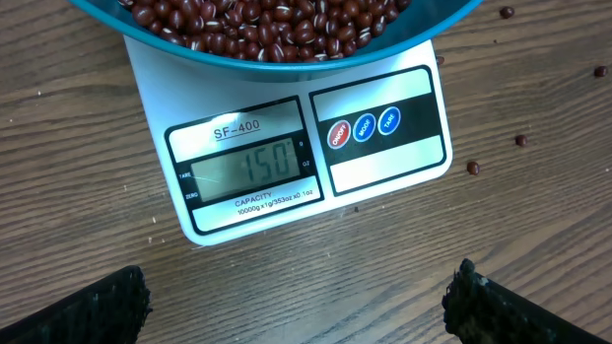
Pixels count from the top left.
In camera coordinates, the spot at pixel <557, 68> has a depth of 207 mm.
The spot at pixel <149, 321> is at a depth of 170 mm.
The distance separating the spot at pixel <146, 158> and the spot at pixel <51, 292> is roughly 84 mm.
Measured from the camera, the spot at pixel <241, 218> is 164 mm away.
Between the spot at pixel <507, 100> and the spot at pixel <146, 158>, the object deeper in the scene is the spot at pixel <507, 100>.
